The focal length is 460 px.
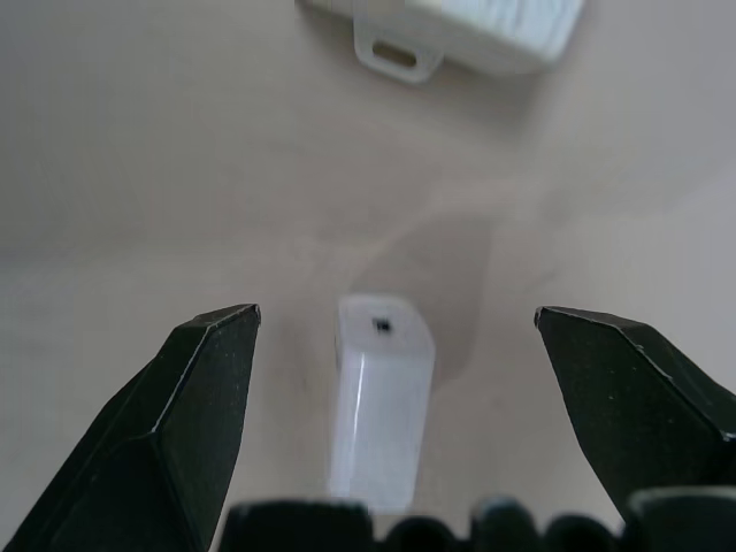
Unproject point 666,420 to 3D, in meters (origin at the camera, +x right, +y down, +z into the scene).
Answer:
(0.044, 0.021, 0.065)

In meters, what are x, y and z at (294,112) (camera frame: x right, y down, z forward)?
(-0.018, -0.044, 0.123)

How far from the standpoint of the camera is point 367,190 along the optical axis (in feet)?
0.434

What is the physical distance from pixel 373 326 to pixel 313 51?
0.073 meters

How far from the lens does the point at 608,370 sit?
78 mm

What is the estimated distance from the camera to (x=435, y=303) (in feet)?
0.468

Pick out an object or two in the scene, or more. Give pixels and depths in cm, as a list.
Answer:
- white charger (380, 403): 10.7 cm

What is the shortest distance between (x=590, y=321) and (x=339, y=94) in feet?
0.277

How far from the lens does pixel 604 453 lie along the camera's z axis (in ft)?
0.259

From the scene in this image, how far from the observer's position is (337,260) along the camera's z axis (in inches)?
5.40

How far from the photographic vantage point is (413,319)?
0.407ft

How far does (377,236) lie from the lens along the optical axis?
0.449 feet

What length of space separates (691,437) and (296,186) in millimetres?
104

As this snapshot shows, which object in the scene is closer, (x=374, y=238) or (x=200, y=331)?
(x=200, y=331)

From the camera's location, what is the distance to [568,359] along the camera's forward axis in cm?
9.3

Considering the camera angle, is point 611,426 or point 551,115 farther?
point 551,115

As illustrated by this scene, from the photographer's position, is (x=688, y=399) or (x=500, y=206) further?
(x=500, y=206)

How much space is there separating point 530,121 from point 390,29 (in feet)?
0.165
